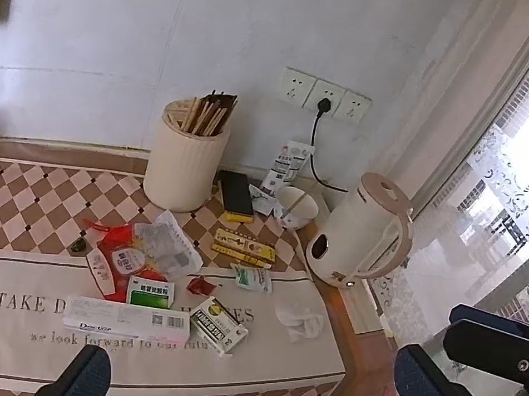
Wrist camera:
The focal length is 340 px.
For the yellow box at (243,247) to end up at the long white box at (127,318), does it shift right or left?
Left.

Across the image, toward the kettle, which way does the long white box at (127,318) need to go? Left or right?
Right.

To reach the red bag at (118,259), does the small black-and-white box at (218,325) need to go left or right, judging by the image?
Left.

